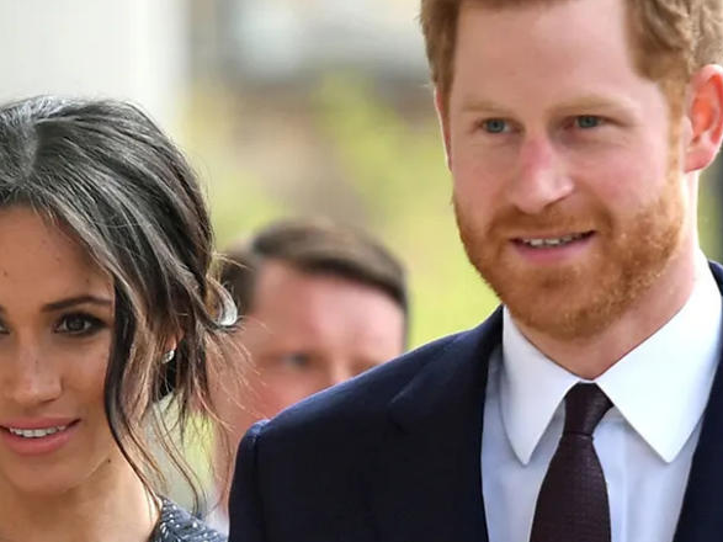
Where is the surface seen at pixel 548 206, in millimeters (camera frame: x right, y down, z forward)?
(227, -78, 5820)

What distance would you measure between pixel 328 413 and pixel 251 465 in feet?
0.42

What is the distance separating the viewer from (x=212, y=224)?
8.12 metres

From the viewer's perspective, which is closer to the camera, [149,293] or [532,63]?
[532,63]

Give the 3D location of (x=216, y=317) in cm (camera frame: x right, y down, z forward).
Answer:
(-25, 8, 815)

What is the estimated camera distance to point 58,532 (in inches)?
314

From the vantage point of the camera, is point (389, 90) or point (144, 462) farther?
point (389, 90)

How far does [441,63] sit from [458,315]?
35.4 metres

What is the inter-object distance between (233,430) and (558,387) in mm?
4001

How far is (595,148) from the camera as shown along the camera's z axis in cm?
589

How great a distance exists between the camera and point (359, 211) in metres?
50.8

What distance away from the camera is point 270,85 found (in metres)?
62.1

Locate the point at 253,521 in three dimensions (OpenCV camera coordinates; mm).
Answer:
(-148, 342, 6565)

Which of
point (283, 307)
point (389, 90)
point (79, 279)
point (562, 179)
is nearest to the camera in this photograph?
point (562, 179)

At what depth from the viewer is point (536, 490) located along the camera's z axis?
20.6 feet

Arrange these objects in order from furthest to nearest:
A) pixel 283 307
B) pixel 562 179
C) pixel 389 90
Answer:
pixel 389 90 > pixel 283 307 > pixel 562 179

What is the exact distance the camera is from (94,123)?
26.2 feet

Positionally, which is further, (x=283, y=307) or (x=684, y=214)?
(x=283, y=307)

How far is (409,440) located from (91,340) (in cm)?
121

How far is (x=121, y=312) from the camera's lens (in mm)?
7555

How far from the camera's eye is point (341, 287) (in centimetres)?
1045

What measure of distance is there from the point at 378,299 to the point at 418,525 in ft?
13.7

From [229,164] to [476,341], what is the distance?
173ft
